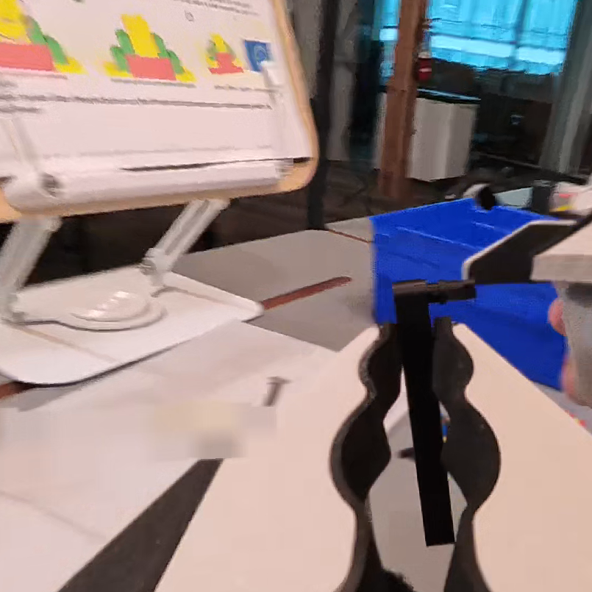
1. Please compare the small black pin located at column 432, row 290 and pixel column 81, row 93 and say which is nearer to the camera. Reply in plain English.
Of the small black pin located at column 432, row 290 and pixel column 81, row 93, nearest the camera position is the small black pin located at column 432, row 290.
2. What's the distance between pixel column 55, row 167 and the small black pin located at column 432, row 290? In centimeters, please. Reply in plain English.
The 3D distance between pixel column 55, row 167 and the small black pin located at column 432, row 290 comes to 32.3 cm.
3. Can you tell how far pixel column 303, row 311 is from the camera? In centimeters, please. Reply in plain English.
Pixel column 303, row 311 has a depth from the camera of 60.9 cm.
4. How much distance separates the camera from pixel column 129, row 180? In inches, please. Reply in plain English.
Measured from the camera, pixel column 129, row 180 is 16.7 in away.
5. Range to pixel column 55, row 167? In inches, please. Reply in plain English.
Seen from the camera, pixel column 55, row 167 lies at a depth of 16.0 in.
